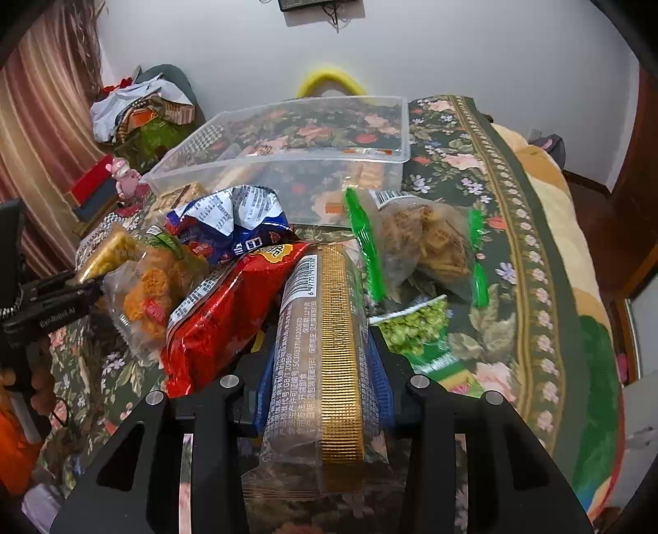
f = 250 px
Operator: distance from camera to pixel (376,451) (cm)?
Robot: ~6.3 centimeters
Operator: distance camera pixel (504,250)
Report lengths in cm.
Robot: ~16.6 centimeters
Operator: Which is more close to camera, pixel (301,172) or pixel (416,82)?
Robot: Pixel (301,172)
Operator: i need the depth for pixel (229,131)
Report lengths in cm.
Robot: ~31.0 centimeters
